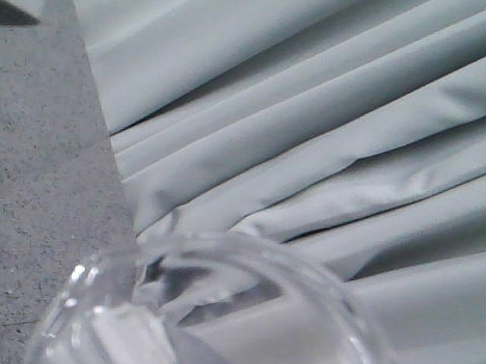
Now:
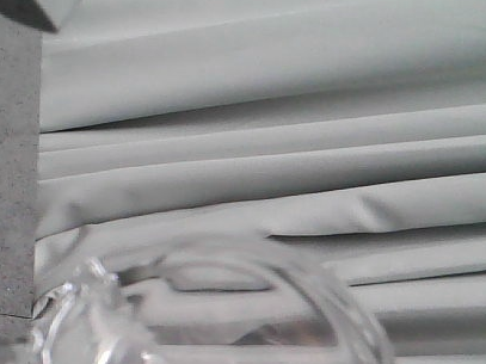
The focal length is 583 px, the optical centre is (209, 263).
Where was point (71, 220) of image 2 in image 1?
[161, 207]
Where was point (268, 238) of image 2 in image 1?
[352, 164]
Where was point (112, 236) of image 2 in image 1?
[203, 211]
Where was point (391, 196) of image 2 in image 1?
[473, 78]
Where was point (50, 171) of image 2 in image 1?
[130, 167]
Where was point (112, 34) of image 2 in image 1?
[147, 16]
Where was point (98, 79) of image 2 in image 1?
[146, 65]
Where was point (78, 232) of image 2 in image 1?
[171, 216]
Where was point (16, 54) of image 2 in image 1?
[66, 69]
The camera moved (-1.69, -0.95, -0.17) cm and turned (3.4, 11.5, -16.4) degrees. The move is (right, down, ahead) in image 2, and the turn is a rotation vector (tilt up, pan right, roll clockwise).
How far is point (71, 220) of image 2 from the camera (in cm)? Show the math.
In image 1: (161, 207)
Lens distortion: small
Corrected for the turn = (161, 207) rotated by (-3.4, -11.5, 16.4) degrees = (55, 211)
Shift in x = 55 - 71 = -16 px
Pixels from centre = 55 - 209 = -154 px
Depth = (focal length · move right - pixels from centre · move ahead) / shift = (583 · (-1.69) - (-154) · (-0.17)) / (-16) = (-985.27 - 26.18) / (-16) = -1011.45 / (-16) = 63.2 cm
